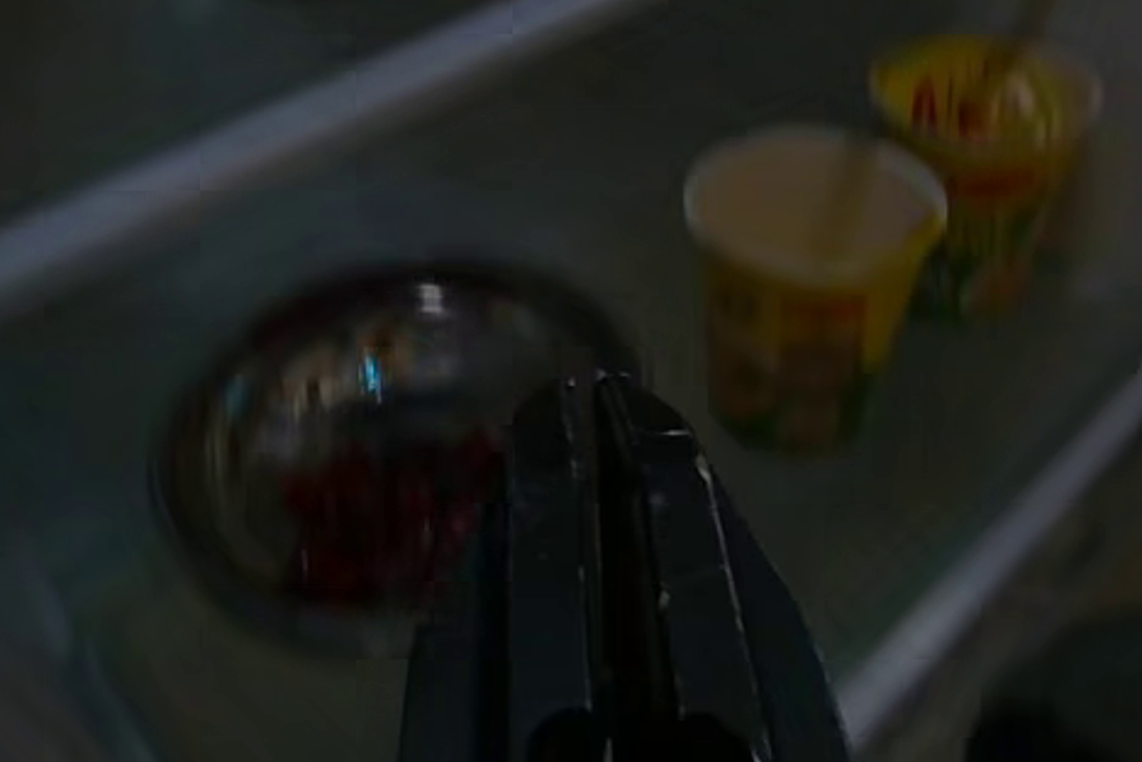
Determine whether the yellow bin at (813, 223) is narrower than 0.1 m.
yes
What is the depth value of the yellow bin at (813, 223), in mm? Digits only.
411
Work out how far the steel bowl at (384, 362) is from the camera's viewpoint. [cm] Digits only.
40.7
